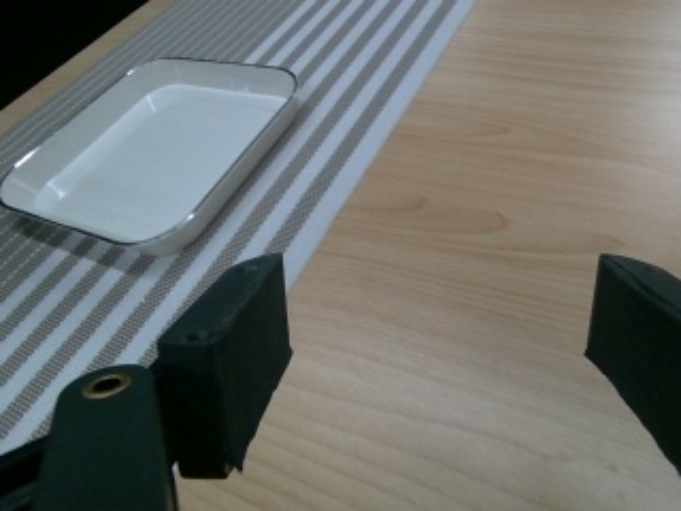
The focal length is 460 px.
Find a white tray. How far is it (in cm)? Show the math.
Pixel: (152, 145)
Edge pixels: (72, 227), (270, 67)
Size in the image = sqrt((270 - 72)**2 + (227 - 67)**2) = 255 px
Real size ~ 15.5 cm
Distance = focal length * real size / size in the image = 460 * 15.5 / 255 = 28.0 cm
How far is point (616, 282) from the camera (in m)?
0.087
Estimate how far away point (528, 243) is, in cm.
20.6
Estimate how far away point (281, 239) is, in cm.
23.3
